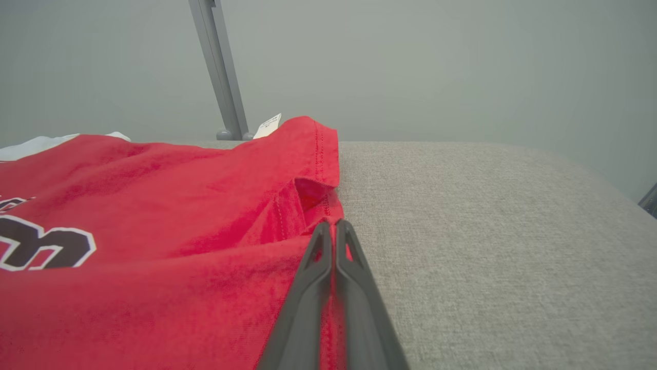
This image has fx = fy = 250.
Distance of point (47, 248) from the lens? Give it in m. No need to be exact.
The depth is 0.13 m.
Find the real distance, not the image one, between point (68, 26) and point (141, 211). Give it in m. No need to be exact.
Close to 0.59 m.
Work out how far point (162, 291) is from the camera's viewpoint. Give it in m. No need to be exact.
I'd say 0.10 m.
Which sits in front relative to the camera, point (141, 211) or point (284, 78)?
Point (141, 211), it seems.
